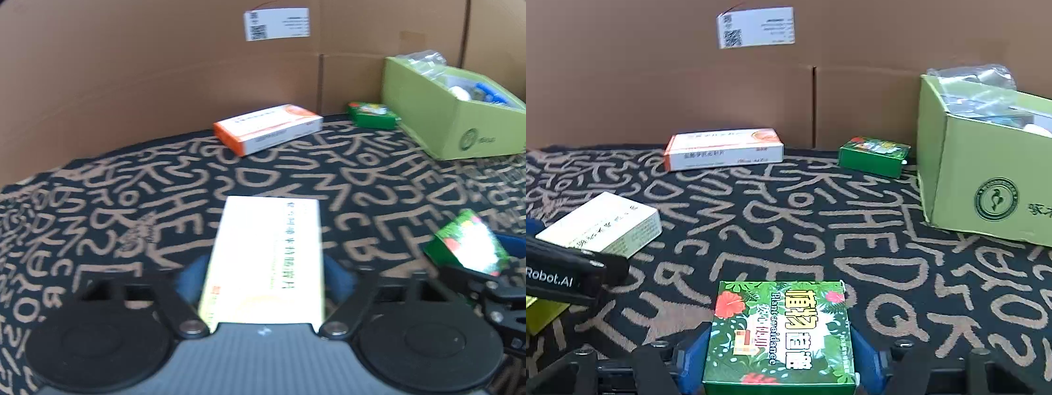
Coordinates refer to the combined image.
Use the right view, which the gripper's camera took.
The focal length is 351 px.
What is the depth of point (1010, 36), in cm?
25.9
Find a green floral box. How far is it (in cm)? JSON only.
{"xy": [779, 340], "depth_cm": 12.1}
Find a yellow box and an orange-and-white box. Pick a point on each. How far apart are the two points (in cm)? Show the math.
Yellow box: at (610, 227), depth ≈ 21.5 cm
Orange-and-white box: at (725, 149), depth ≈ 31.9 cm
Offset in the image plane ≈ 10.0 cm
Depth offset = 31.9 − 21.5 = 10.4 cm
Straight-line distance = √(offset in the image plane² + depth offset²) = √(10.0² + 10.4²) = 14.4 cm
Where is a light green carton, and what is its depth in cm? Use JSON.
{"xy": [1043, 203], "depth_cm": 19.8}
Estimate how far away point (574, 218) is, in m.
0.222
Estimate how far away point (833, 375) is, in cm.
11.0
